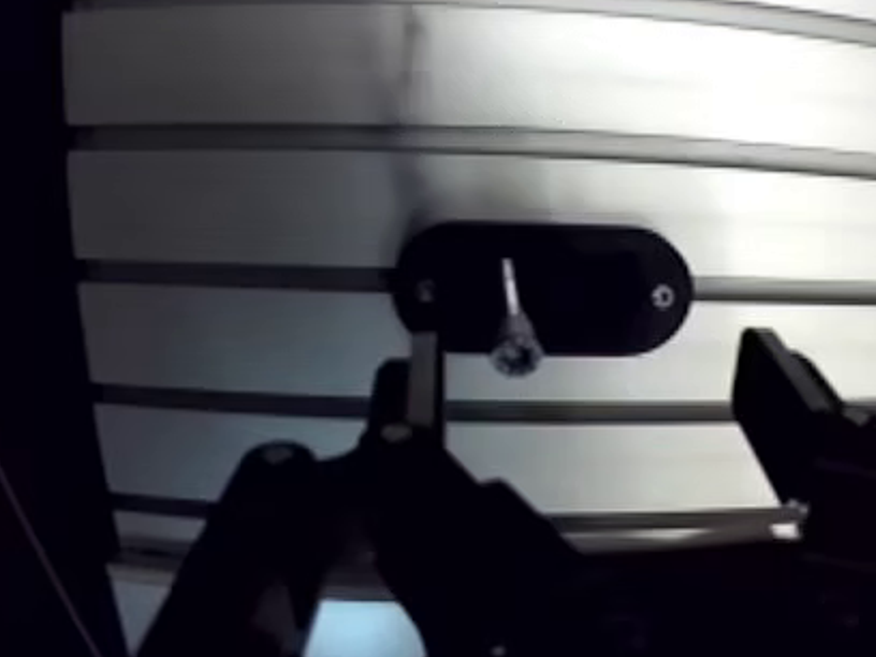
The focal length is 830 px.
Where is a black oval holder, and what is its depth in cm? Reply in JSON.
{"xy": [602, 273], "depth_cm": 27.5}
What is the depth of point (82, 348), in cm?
29.5
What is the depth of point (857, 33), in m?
0.269
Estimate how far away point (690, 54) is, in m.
0.267
